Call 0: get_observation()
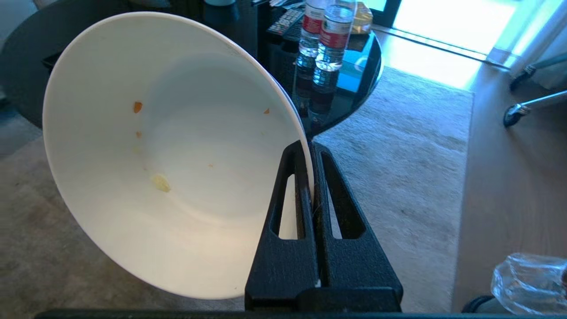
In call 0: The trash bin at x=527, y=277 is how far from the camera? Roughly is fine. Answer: approx. 64 centimetres
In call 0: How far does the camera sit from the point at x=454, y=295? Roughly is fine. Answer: approx. 78 centimetres
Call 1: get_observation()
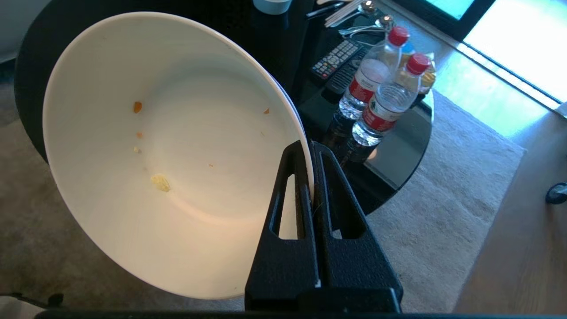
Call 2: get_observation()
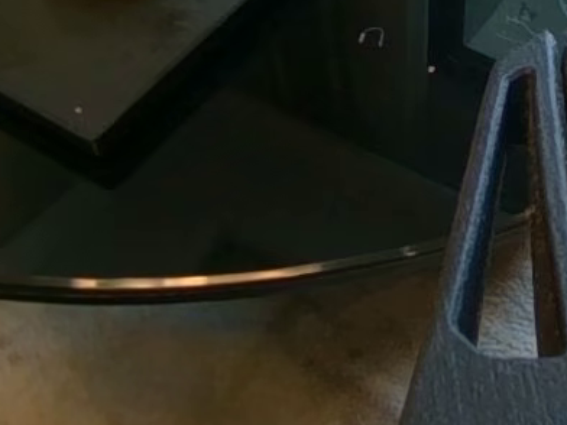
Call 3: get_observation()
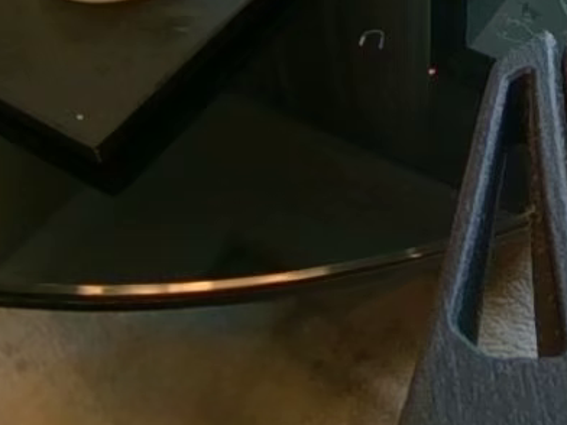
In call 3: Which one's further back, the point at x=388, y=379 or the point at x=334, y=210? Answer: the point at x=388, y=379
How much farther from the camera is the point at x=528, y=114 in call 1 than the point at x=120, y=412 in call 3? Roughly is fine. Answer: 55 centimetres
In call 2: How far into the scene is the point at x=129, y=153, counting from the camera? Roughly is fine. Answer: approx. 48 centimetres
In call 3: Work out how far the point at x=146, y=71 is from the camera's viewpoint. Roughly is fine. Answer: approx. 50 centimetres
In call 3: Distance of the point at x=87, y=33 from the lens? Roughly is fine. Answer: approx. 53 centimetres
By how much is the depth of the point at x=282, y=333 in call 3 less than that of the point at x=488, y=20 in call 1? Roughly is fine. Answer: 73 centimetres
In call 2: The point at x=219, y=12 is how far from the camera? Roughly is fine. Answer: approx. 52 centimetres
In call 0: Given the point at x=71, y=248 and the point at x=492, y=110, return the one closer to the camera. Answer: the point at x=71, y=248
